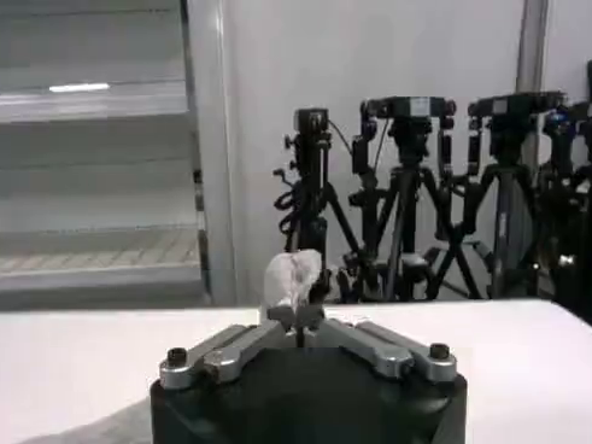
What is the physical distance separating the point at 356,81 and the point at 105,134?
0.843 m

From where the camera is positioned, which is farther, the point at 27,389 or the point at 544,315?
the point at 544,315

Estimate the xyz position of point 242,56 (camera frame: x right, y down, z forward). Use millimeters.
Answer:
(-177, -550, 1330)

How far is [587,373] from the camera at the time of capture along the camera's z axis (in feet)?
1.152

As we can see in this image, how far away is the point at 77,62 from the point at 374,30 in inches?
37.77

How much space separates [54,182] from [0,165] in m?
0.166

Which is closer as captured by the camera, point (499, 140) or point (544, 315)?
point (544, 315)

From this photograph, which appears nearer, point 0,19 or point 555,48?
point 0,19

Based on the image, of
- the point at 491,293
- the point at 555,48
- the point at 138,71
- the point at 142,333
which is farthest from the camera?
the point at 555,48

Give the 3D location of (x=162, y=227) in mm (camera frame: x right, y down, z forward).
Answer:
(-417, 17, 1232)

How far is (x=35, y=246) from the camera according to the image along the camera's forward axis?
1057 millimetres

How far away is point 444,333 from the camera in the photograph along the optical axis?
1.413 ft

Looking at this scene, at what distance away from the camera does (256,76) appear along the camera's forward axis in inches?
53.13

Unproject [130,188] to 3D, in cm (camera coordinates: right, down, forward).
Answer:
(-51.3, -10.2, 122.4)

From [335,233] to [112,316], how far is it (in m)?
0.905

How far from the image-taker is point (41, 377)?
371 millimetres

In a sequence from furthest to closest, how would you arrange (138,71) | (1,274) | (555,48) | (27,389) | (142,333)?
1. (555,48)
2. (138,71)
3. (1,274)
4. (142,333)
5. (27,389)

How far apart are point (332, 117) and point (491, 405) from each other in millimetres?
1208

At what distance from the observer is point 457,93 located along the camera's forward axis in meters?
1.456

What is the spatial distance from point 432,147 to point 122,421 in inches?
48.22

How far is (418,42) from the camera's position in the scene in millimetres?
1402

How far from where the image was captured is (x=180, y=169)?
1.225 meters

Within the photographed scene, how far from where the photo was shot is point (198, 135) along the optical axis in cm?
73.7
